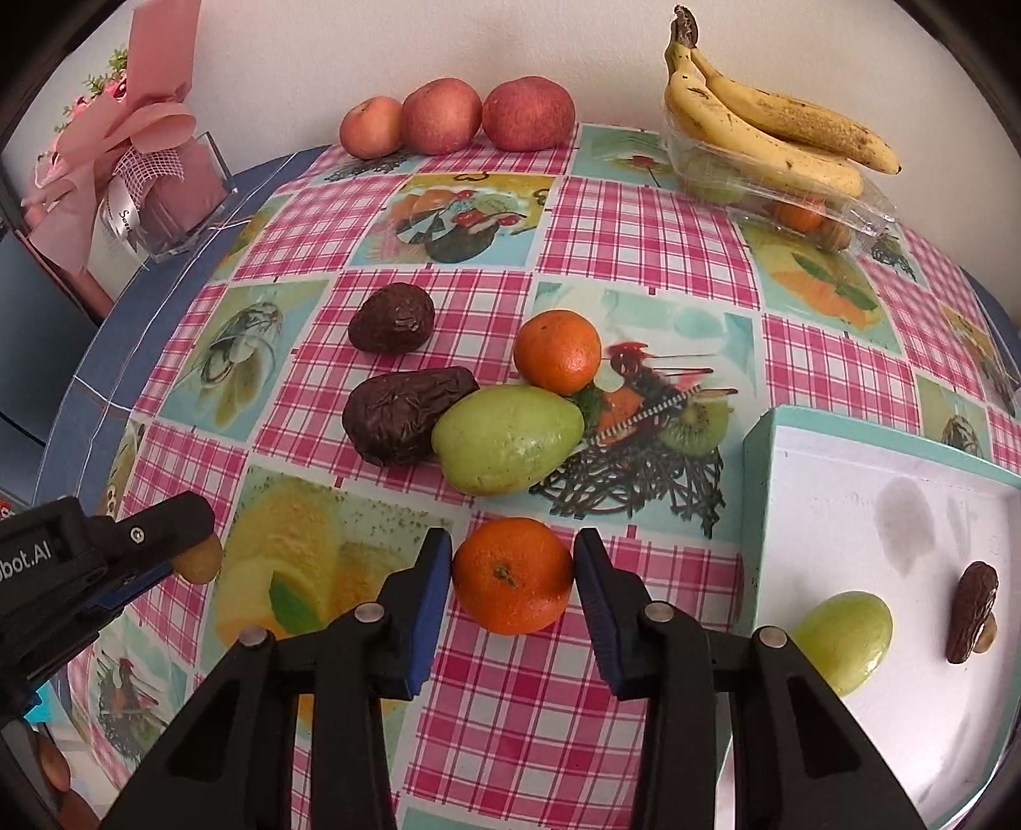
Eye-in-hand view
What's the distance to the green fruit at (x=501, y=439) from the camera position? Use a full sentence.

Relative to the camera, the green fruit at (x=501, y=439) sits at a depth of 12 cm.

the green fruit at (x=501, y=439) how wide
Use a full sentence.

Measured across, the green fruit at (x=501, y=439) comes to 3 cm.

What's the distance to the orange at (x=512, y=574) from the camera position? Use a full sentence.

The distance between the camera and the orange at (x=512, y=574) comes out to 10 cm.

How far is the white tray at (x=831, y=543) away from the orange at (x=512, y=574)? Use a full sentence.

The white tray at (x=831, y=543) and the orange at (x=512, y=574) sit about 13 cm from each other.

